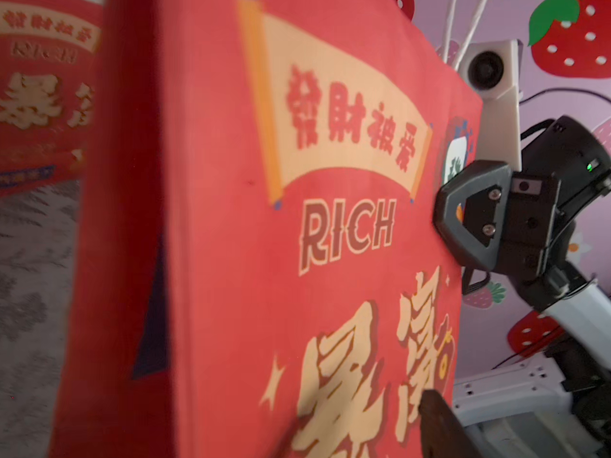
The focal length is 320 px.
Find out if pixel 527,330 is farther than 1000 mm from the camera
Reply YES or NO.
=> NO
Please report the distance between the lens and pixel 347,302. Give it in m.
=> It's roughly 0.098 m from the lens.
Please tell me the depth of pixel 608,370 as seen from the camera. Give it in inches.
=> Looks like 13.7 in.
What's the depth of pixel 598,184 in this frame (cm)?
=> About 22.1 cm.
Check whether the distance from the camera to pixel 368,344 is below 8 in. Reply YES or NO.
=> YES
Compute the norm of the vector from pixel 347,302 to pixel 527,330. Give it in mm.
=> I'd say 752 mm.
